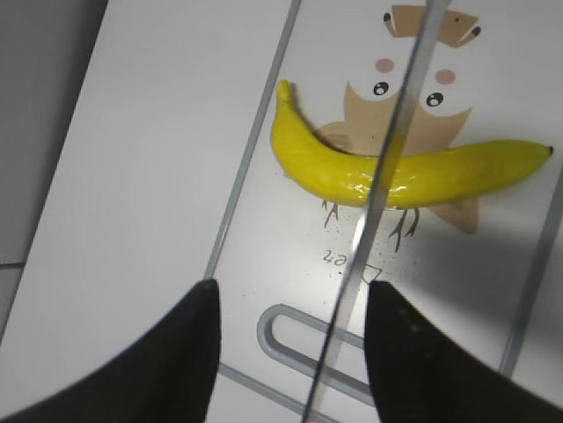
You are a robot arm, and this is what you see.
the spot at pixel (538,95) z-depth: 28.0 cm.
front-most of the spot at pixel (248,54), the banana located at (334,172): The banana located at (334,172).
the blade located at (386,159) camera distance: 27.3 cm.
